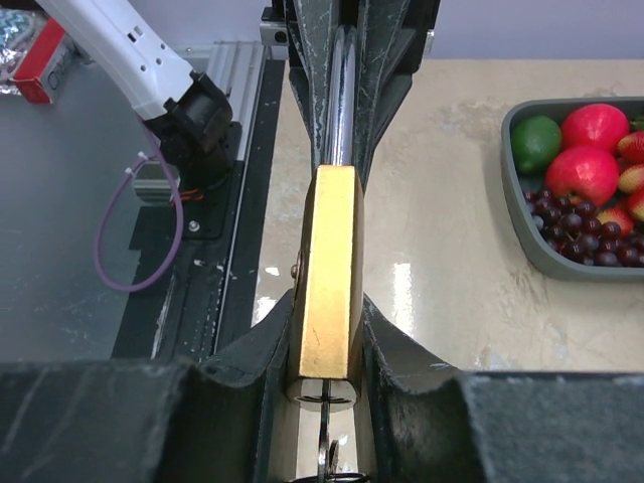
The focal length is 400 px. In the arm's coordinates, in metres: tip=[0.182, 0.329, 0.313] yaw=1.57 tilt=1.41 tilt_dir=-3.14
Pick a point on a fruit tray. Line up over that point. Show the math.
Fruit tray: pixel (544, 257)
Where the gripper would land: (326, 295)
Gap right in the picture ≈ 0.229 m
Gap up in the picture ≈ 0.147 m
Picture right, in the arm's axes = (cos(yaw), sin(yaw)) = (cos(1.57), sin(1.57)) = (0.001, 1.000)
Picture up, in the arm's axes = (-sin(yaw), cos(yaw)) = (-1.000, 0.001)
Move = gap right × picture right + gap up × picture up = 0.229 × (0.001, 1.000) + 0.147 × (-1.000, 0.001) = (-0.147, 0.229) m
New position = tip + move = (0.182, 0.329) + (-0.147, 0.229) = (0.035, 0.558) m
Distance to move = √((-0.147)² + 0.229²) = 0.272 m
Lined up before the move (within 0.02 m)? 0.272 ≥ 0.02, so no
